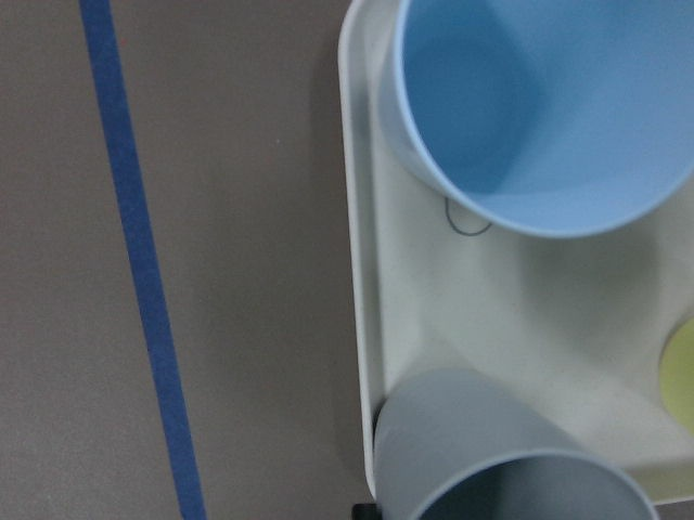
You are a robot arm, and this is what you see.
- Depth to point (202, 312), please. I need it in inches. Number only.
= 7.6
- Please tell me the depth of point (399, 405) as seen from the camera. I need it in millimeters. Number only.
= 189
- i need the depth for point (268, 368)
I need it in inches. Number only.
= 7.8
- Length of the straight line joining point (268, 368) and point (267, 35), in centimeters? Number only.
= 12.4
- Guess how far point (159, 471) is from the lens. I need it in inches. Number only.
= 7.9
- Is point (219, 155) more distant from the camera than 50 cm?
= no
